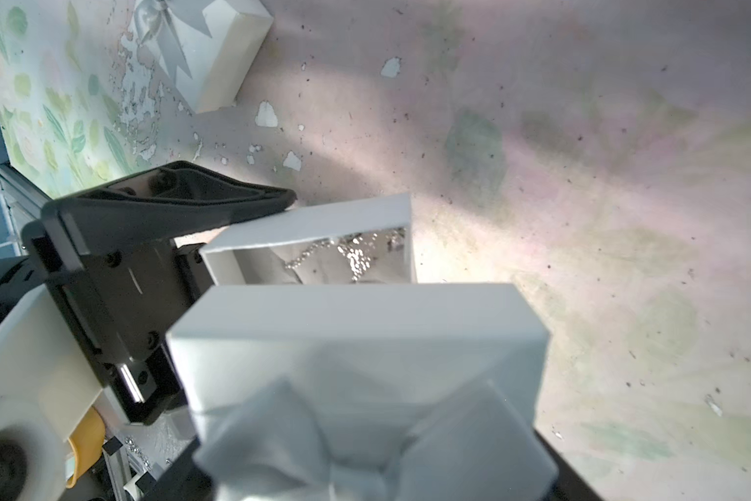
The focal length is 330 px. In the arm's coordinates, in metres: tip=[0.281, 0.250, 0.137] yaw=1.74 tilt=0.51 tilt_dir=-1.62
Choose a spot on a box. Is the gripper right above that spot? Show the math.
Box: at (220, 42)
Going straight down, the gripper lands at: (459, 242)
Error right in the picture ~ -0.141 m
Error up in the picture ~ 0.103 m
Picture right, in the arm's axes = (cos(yaw), sin(yaw)) = (cos(1.74), sin(1.74)) = (-0.168, 0.986)
Picture up, in the arm's axes = (-sin(yaw), cos(yaw)) = (-0.986, -0.168)
Move = error right * picture right + error up * picture up = -0.141 * (-0.168, 0.986) + 0.103 * (-0.986, -0.168) = (-0.078, -0.156) m
Goal = tip + move = (0.281, 0.250) + (-0.078, -0.156) = (0.203, 0.094) m
Distance to move = sqrt((-0.078)**2 + (-0.156)**2) = 0.174 m
Lined up (within 0.02 m)? 0.174 >= 0.02, so no
